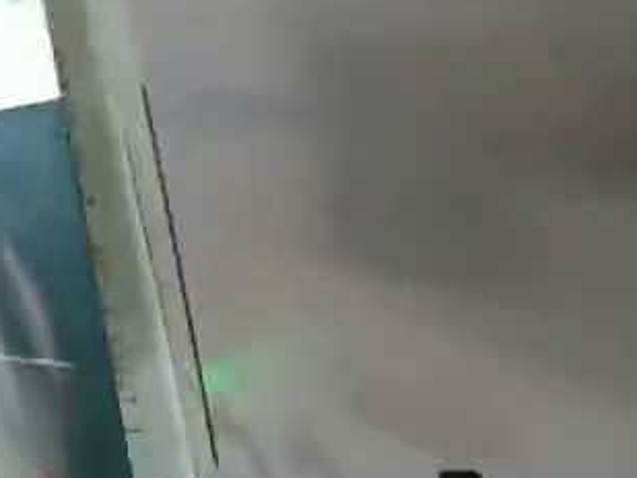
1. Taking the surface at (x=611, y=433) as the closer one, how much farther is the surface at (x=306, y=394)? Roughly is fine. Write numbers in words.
twelve inches
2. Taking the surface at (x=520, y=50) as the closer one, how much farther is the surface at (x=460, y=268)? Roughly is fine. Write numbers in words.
four inches
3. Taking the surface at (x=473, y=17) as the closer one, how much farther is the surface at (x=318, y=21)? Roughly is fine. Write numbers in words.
five inches
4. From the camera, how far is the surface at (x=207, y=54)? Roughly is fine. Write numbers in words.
thirty-one inches
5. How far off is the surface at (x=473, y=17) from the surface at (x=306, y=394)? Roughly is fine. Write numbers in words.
nineteen inches
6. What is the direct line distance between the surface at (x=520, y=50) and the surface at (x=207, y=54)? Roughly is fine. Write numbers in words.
fourteen inches
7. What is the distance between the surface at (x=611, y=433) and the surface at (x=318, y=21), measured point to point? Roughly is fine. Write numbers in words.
fifteen inches
